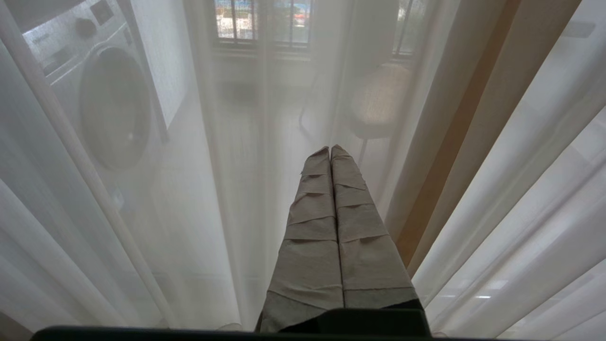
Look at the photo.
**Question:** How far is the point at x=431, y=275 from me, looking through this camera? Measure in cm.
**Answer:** 66.1 cm.

